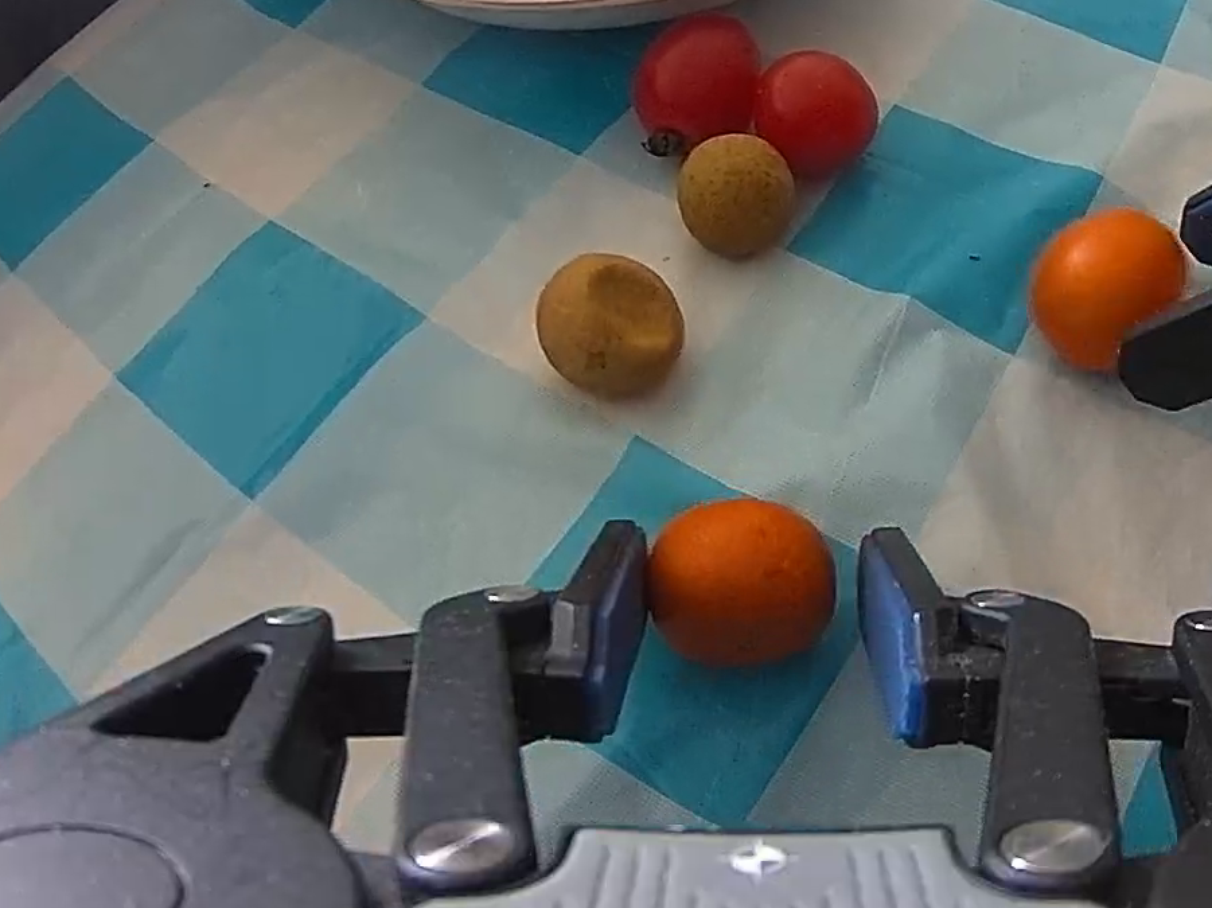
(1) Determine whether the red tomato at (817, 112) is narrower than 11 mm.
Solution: no
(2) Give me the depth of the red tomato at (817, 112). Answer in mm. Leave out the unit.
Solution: 214
